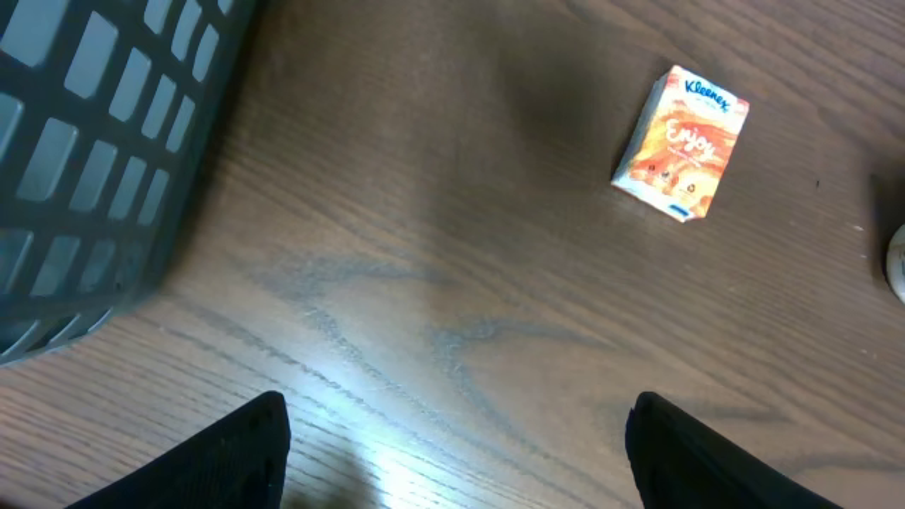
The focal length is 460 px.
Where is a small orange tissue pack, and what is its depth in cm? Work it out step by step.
Pixel: (673, 163)
Endpoints: (655, 206), (710, 82)
Size in the image = √((710 − 655)² + (206 − 82)²) = 136 px
Real size ≈ 7.5 cm
Distance from the camera = focal length × real size / size in the image = 460 × 7.5 / 136 = 25.4 cm
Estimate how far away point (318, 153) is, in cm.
26.6
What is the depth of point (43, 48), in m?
0.13
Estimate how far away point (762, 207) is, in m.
0.28
